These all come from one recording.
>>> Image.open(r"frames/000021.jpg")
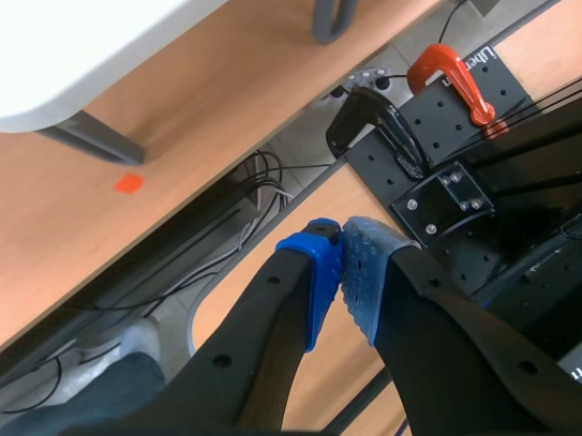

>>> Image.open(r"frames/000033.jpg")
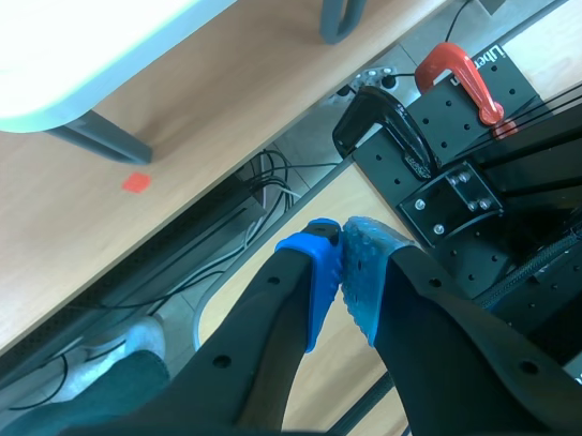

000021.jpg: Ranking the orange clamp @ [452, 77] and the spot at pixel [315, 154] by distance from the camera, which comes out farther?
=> the spot at pixel [315, 154]
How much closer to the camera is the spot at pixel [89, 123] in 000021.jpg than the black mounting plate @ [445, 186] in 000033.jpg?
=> 10.3 cm
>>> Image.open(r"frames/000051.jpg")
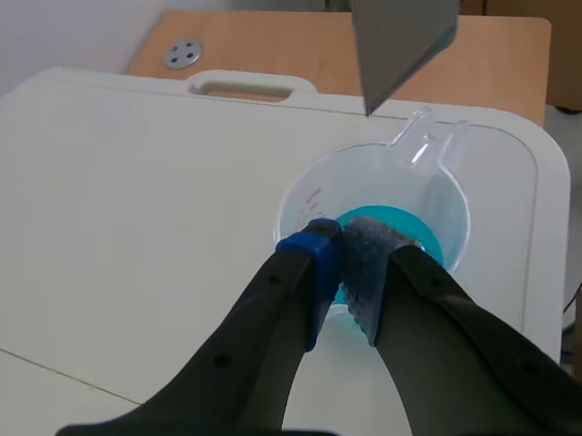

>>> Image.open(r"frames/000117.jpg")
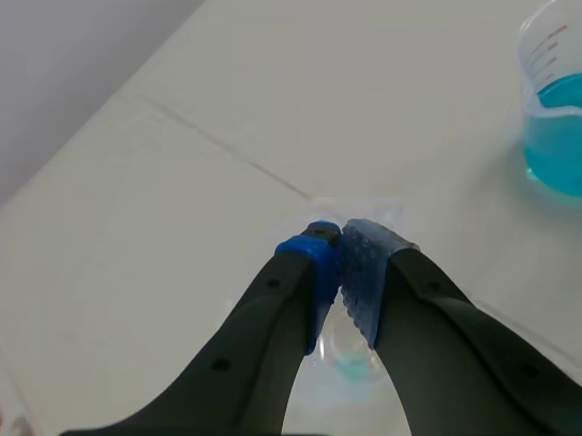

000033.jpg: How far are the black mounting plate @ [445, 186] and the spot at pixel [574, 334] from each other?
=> about 17.4 cm
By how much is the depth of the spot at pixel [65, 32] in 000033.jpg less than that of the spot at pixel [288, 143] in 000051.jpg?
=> 13.8 cm
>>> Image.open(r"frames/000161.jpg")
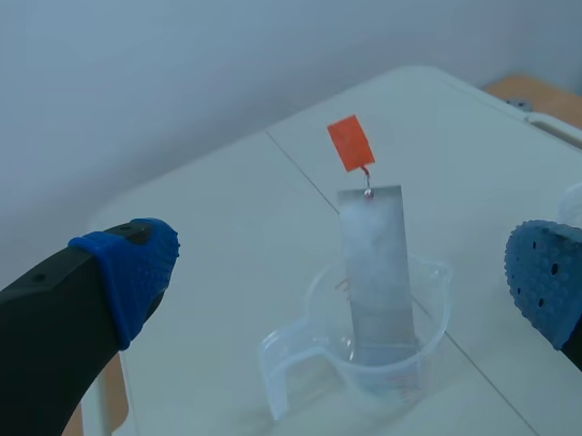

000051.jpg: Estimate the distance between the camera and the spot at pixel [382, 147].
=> about 22.7 cm
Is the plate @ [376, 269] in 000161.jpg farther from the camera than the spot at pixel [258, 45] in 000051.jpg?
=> no
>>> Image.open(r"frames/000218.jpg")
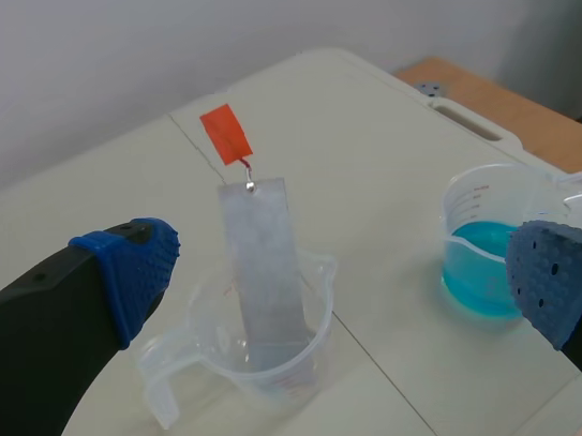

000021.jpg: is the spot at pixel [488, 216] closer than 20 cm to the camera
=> no
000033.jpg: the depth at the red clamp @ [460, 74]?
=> about 40.7 cm
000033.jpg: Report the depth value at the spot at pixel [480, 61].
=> about 41.9 cm
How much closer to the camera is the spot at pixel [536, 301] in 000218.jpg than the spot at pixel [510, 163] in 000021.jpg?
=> 20.7 cm
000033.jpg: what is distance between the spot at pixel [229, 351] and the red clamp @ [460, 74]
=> about 41.4 cm
